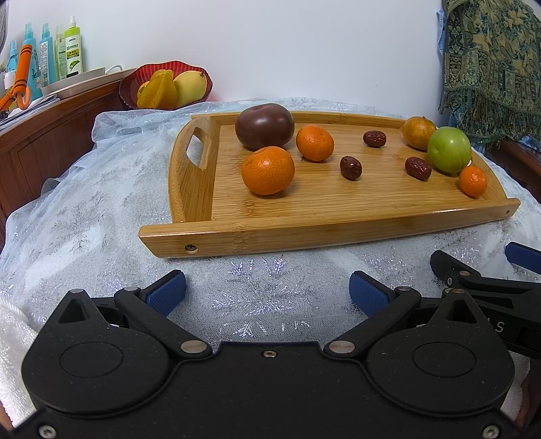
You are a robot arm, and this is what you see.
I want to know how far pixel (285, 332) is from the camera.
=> 126 millimetres
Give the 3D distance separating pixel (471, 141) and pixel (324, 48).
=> 518 millimetres
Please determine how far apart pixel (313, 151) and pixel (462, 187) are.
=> 175 millimetres
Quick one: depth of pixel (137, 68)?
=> 514 millimetres
